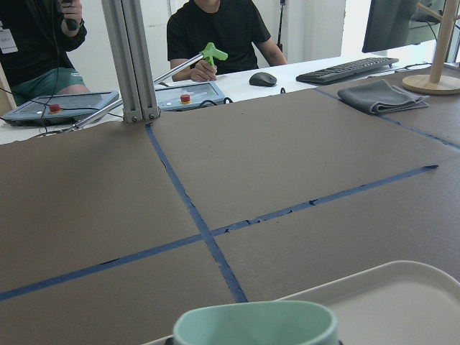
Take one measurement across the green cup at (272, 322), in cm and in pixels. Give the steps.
True size ~ 8.0 cm
Edge pixels: (176, 322), (336, 322)
Size in pixels = 336 - 176 = 160 px
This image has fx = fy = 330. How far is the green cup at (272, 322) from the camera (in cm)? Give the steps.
Distance = focal length * true size / size in pixels = 330 * 8.0 / 160 = 16.5 cm
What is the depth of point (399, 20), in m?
0.986
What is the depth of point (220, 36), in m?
1.646
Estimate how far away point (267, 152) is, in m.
0.508
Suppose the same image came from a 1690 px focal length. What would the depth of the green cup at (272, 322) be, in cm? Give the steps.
Distance = focal length * true size / size in pixels = 1690 * 8.0 / 160 = 84.5 cm
